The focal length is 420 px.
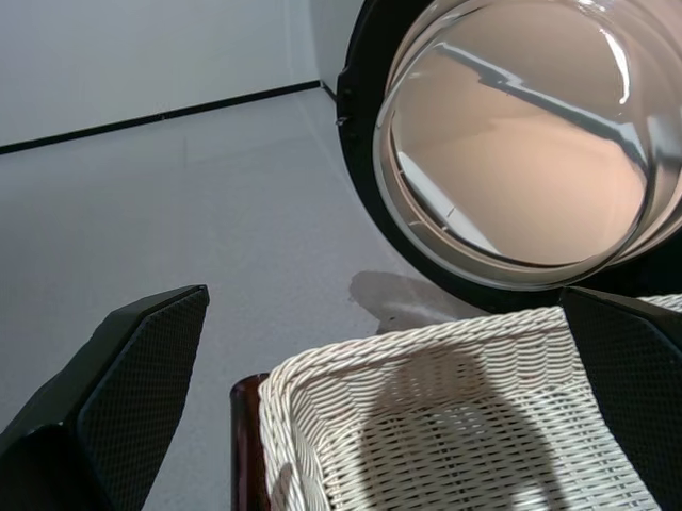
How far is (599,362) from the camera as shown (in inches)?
4.14

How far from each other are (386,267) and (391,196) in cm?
49.8

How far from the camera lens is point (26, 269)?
1.046m

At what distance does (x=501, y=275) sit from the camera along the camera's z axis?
0.405m

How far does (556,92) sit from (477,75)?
67 mm

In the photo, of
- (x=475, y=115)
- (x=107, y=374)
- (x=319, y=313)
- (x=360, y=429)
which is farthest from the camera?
(x=319, y=313)

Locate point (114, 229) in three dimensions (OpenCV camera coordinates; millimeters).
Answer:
(-617, -83, 1142)

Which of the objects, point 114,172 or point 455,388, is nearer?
point 455,388

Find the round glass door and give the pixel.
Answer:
[521,137]

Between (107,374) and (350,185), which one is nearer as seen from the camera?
(107,374)

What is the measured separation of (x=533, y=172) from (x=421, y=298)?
0.505 m

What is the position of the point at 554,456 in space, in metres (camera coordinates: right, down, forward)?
(0.141, 0.129, 0.271)

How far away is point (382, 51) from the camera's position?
1.351 ft

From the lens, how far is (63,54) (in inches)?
57.36

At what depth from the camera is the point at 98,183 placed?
1347 millimetres

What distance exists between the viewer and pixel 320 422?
0.895ft

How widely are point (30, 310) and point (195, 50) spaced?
1.110 m

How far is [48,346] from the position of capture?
843 millimetres
